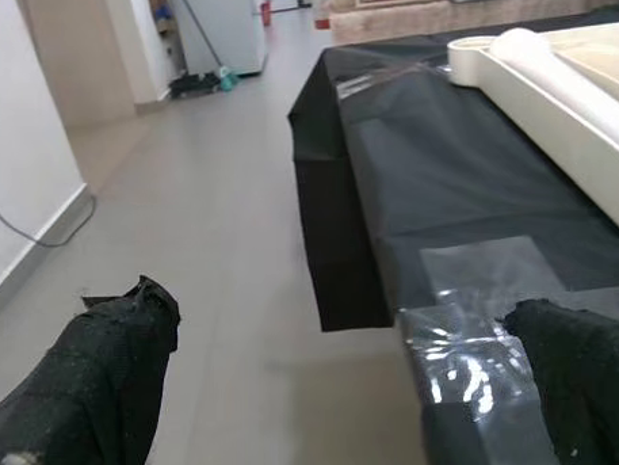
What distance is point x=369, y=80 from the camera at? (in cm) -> approximately 51.6 centimeters
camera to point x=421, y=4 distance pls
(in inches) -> approximately 41.4 inches
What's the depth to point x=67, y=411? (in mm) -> approximately 63 millimeters
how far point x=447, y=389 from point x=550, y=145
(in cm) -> approximately 19.7 centimeters
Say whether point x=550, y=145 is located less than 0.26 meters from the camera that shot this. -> no
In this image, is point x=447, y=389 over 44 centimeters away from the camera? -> no
